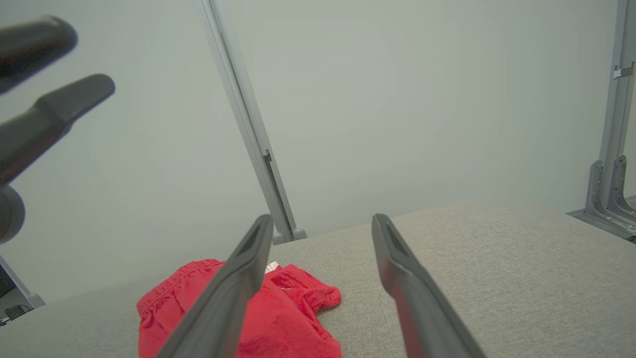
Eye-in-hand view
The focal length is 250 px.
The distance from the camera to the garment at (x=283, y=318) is 211mm.
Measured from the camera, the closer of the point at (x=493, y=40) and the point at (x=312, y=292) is the point at (x=312, y=292).
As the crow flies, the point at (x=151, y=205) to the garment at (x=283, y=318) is 709mm.
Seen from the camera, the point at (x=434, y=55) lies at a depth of 615mm.
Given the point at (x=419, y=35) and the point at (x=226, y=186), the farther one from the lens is the point at (x=226, y=186).
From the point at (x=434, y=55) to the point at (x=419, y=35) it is 63mm.
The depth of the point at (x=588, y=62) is 622mm.
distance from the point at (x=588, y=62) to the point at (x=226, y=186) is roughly 1069mm
